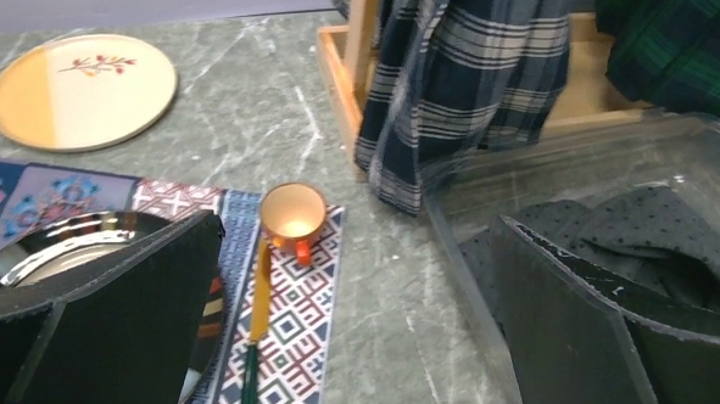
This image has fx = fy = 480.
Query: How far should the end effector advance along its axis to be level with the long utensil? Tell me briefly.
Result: The long utensil: 8.5 centimeters.
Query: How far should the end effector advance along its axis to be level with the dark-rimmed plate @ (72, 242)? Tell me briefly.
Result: The dark-rimmed plate: 14.3 centimeters.
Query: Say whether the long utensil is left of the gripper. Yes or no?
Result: Yes.
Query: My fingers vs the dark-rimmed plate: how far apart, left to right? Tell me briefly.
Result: Roughly 27.9 centimeters to the left.
